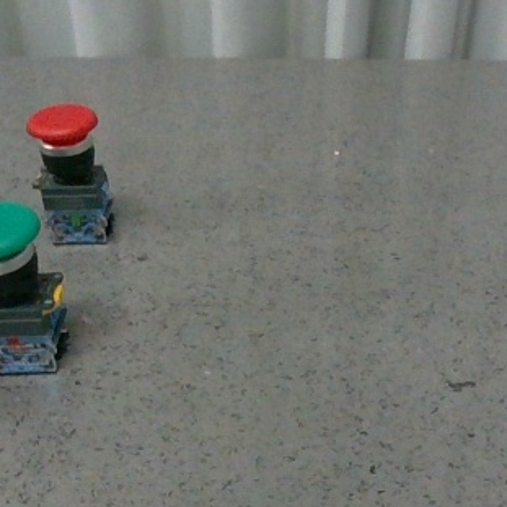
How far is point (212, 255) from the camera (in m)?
0.378
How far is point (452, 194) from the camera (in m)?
0.439
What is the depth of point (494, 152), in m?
0.493
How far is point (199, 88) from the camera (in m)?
0.591
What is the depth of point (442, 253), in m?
0.382
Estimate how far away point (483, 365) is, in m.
0.307
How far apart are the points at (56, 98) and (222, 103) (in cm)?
14.9
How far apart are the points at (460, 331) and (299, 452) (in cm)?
11.2
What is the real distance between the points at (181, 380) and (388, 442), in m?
0.098
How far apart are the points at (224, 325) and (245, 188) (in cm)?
14.1
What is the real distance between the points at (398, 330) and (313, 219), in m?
0.108
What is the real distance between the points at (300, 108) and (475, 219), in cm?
20.6
